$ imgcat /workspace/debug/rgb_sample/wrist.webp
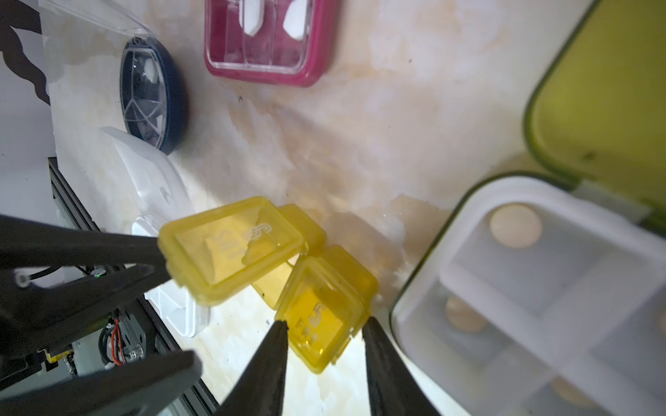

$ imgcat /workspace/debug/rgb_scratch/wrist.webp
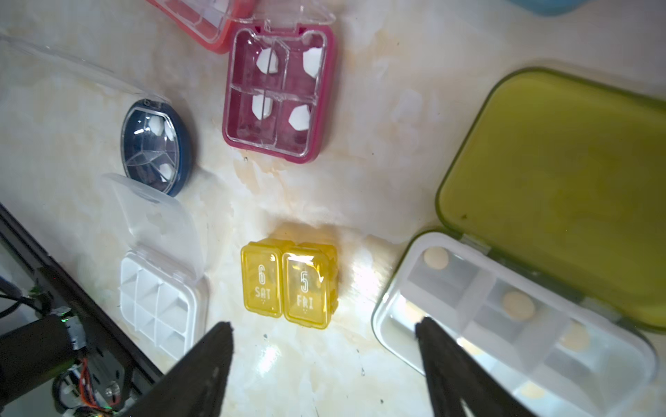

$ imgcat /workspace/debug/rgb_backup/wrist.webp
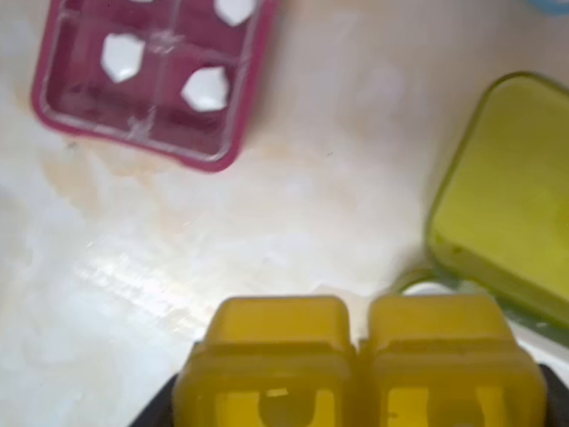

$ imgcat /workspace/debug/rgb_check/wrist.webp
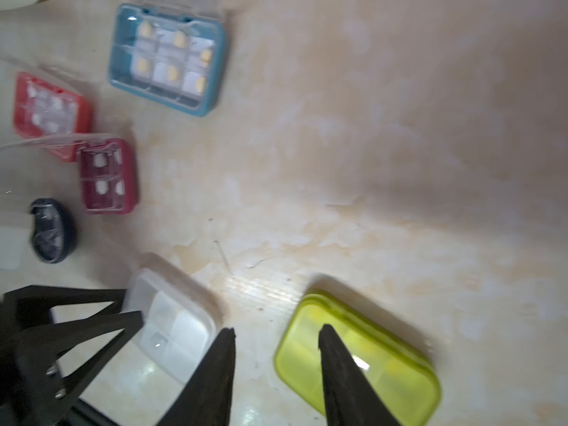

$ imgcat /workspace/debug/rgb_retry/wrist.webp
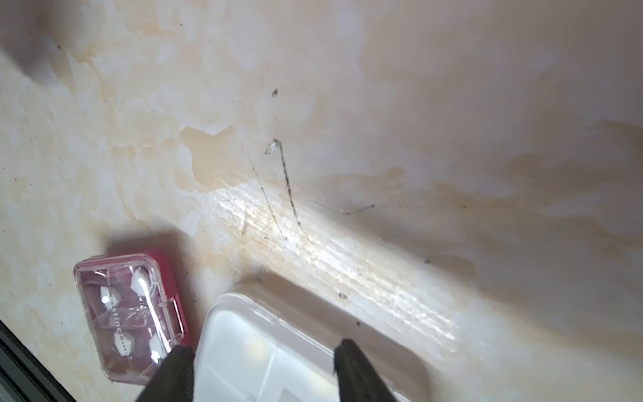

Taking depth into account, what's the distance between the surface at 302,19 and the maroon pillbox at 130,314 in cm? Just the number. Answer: 16.0
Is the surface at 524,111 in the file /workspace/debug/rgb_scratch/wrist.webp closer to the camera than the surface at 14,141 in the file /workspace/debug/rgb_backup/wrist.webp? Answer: Yes
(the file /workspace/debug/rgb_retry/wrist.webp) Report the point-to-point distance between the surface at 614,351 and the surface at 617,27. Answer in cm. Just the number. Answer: 9.1
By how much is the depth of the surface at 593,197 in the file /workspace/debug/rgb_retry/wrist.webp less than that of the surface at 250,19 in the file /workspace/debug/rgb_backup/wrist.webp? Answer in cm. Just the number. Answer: 4.1
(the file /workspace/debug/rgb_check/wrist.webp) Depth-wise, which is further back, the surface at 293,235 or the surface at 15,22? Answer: surface at 15,22
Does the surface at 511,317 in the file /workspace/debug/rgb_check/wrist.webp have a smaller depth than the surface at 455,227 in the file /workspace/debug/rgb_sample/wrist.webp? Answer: No
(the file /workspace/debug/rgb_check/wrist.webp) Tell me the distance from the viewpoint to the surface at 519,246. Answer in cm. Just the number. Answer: 14.5
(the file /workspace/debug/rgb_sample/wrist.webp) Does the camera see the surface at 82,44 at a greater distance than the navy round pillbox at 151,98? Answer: Yes
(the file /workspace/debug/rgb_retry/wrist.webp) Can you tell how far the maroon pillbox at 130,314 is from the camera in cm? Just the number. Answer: 16.6
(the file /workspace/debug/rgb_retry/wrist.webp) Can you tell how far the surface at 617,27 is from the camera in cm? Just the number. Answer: 10.6
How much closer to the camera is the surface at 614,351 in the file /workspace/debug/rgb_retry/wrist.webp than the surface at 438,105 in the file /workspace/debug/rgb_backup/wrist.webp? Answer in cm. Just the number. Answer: 4.0
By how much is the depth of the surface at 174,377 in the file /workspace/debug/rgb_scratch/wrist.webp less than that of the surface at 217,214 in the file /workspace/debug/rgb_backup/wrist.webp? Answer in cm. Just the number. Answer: 11.7
